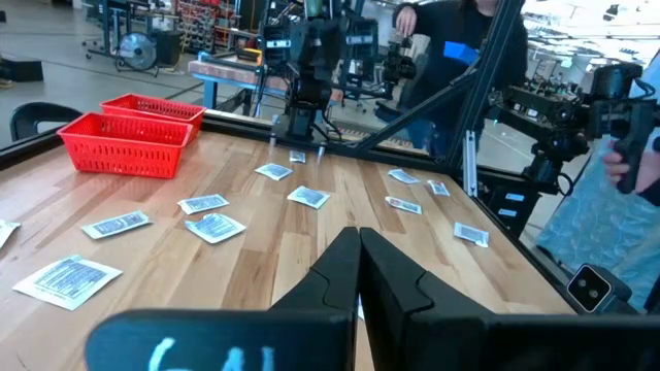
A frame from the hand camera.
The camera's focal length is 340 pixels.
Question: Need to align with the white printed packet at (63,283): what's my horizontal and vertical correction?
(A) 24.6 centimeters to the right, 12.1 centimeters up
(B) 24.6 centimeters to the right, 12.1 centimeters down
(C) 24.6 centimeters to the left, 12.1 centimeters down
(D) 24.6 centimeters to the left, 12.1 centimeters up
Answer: (C) 24.6 centimeters to the left, 12.1 centimeters down

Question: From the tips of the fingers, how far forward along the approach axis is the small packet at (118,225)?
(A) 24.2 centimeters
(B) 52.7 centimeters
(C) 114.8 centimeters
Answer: (A) 24.2 centimeters

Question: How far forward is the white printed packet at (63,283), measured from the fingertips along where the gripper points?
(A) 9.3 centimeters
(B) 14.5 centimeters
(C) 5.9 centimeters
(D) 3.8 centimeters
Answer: (B) 14.5 centimeters

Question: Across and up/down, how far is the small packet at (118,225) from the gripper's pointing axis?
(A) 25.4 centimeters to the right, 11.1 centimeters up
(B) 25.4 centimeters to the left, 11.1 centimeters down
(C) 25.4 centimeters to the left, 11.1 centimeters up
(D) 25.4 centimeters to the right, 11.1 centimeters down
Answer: (B) 25.4 centimeters to the left, 11.1 centimeters down

